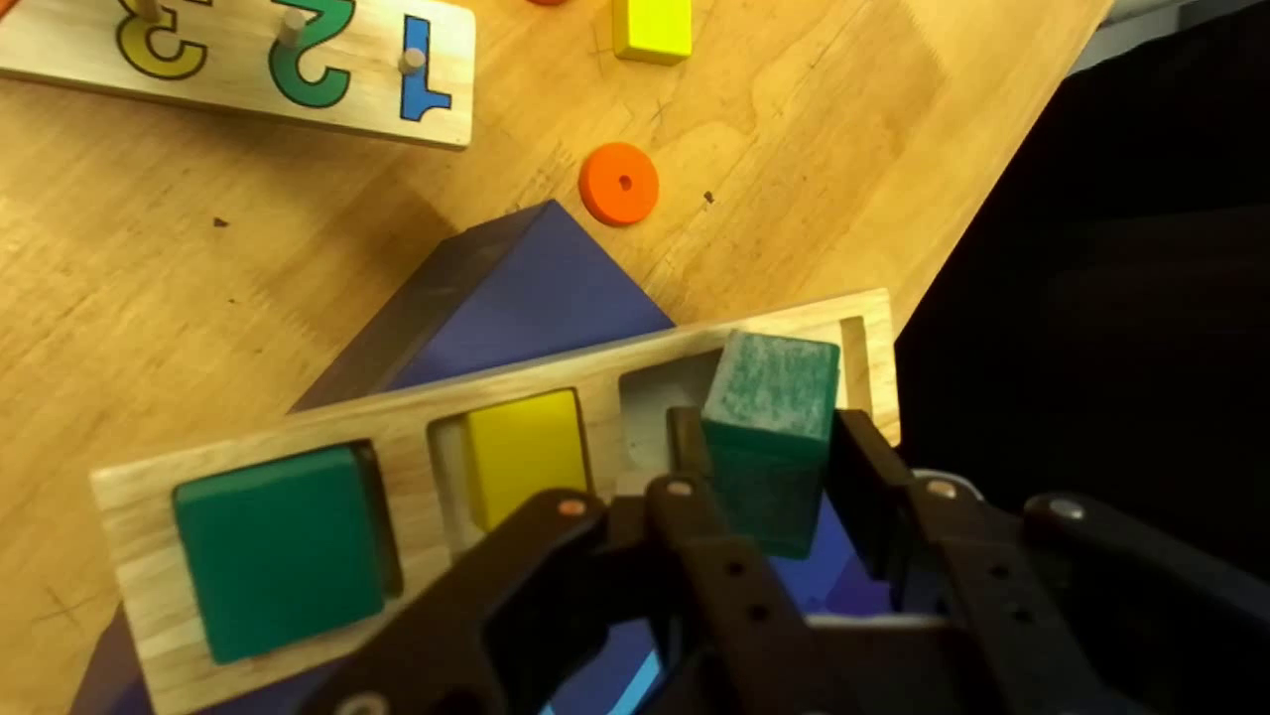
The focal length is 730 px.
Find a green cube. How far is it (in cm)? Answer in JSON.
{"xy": [769, 397], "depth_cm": 15.6}
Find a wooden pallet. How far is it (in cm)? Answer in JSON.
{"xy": [409, 497], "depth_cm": 15.3}
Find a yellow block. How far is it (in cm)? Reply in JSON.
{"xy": [526, 452], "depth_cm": 16.4}
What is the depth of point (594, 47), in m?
0.327
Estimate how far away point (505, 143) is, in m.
0.309
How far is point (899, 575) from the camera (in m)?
0.130
